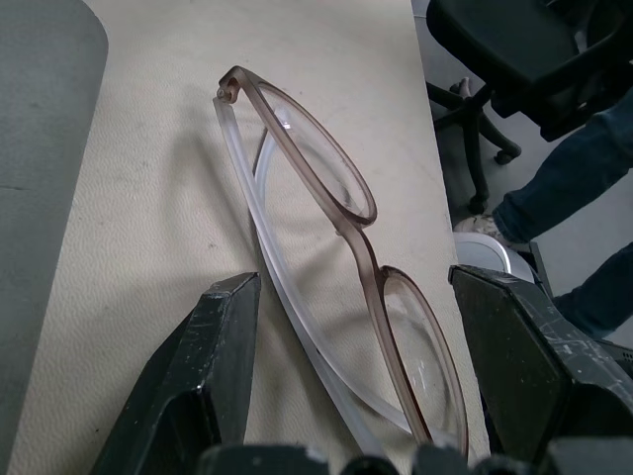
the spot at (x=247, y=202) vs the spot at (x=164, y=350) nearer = The spot at (x=164, y=350).
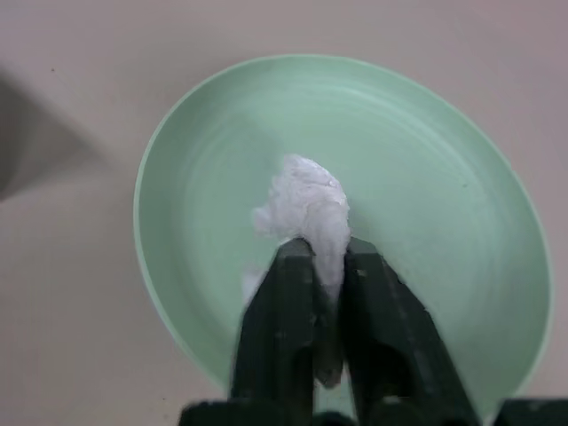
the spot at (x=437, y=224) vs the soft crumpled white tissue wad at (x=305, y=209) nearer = The soft crumpled white tissue wad at (x=305, y=209).
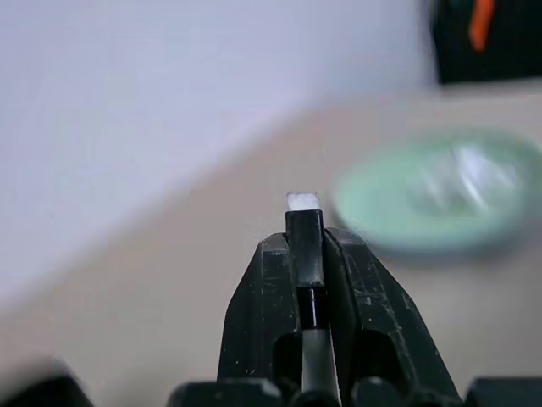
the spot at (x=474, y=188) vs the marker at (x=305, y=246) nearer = The marker at (x=305, y=246).
